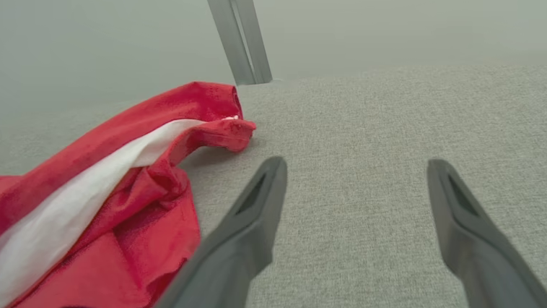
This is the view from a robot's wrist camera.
### Please report the distance between the lens and the point at (107, 84). Round it.
78 centimetres

### Where along the depth axis is the point at (164, 129), counting from the camera? Round it.
25 centimetres

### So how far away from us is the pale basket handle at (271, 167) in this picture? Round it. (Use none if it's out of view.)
none

